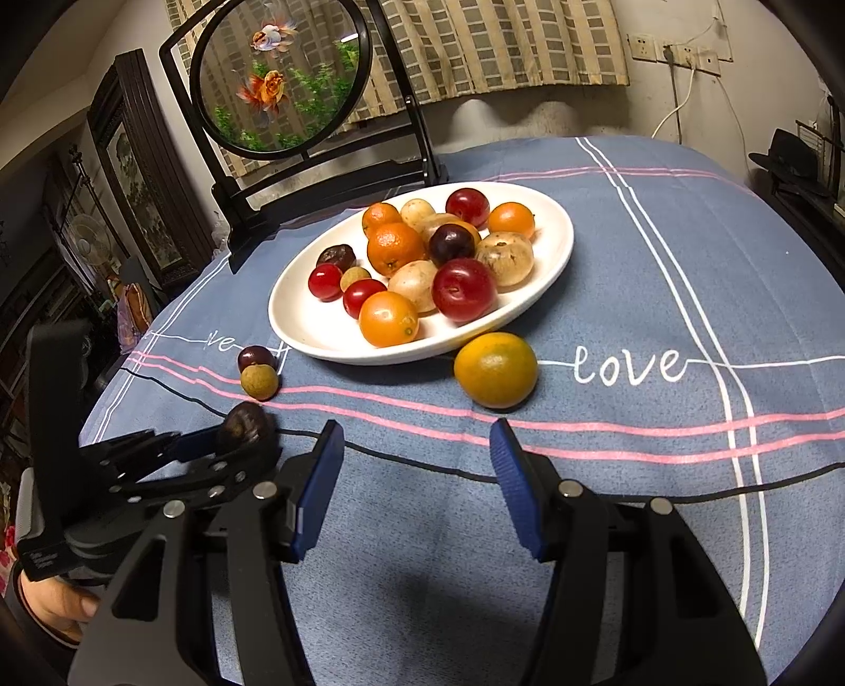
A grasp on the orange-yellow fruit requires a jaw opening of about 1.5 inches.
